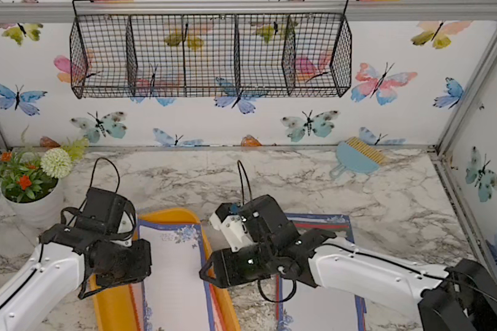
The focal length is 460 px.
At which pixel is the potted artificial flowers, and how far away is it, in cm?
(30, 182), 96.4 cm
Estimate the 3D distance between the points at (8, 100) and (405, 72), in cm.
97.0
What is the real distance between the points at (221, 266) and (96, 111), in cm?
60.6
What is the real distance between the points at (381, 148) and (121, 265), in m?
0.823
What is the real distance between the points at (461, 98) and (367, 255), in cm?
76.6
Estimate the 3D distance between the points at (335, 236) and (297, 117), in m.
0.606
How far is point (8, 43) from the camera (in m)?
1.026
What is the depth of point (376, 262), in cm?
58.5
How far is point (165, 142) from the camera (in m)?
1.265
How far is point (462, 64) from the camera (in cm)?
107.9
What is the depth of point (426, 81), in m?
1.116
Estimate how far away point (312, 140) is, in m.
1.249
